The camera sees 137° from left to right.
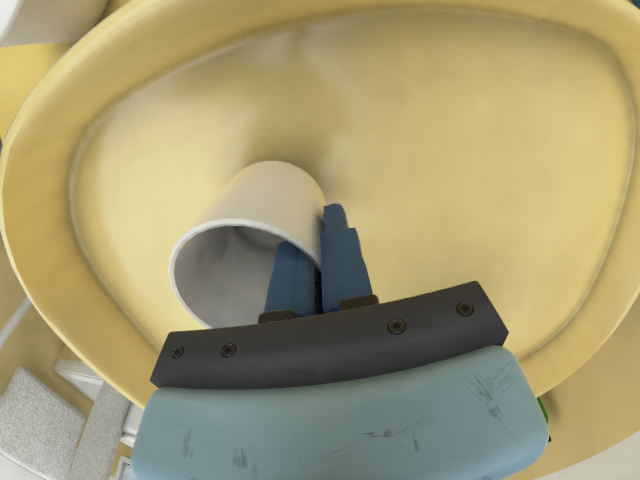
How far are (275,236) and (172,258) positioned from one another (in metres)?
0.101

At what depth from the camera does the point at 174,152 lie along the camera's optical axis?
19.4 centimetres

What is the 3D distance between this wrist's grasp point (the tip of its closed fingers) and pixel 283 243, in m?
0.038

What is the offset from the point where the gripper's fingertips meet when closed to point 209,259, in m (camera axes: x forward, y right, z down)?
(0.002, -0.069, 0.019)

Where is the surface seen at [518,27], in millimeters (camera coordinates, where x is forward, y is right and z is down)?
(132, 172, -185)

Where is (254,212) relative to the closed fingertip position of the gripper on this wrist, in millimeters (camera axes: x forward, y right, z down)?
(-50, -26, -4)

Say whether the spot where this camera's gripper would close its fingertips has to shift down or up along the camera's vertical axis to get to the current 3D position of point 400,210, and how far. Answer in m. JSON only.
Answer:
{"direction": "up", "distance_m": 0.020}

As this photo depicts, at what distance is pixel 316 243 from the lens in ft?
0.370

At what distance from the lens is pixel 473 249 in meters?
0.256

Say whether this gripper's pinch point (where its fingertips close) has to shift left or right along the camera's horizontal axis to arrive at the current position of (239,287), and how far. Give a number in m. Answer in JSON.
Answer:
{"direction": "left", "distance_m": 0.053}

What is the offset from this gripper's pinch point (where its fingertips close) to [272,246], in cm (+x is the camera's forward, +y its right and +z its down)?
(5.3, -3.8, 1.2)

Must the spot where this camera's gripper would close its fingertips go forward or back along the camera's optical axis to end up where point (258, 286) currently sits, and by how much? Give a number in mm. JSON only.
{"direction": "forward", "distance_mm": 21}

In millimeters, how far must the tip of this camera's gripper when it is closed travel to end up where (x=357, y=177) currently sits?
80

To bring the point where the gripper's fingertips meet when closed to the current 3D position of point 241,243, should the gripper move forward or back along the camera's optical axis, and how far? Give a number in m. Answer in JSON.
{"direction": "forward", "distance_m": 0.044}

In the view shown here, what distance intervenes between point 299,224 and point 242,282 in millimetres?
82

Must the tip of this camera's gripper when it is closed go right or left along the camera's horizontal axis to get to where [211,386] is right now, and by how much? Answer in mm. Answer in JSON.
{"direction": "left", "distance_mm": 27}

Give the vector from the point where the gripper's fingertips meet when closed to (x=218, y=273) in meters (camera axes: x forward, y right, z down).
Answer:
(0.007, -0.065, 0.028)

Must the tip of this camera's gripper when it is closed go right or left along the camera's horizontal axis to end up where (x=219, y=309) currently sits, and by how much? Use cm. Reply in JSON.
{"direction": "left", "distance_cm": 5.9}

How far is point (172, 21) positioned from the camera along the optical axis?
78 millimetres

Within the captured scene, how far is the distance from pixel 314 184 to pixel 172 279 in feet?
0.341
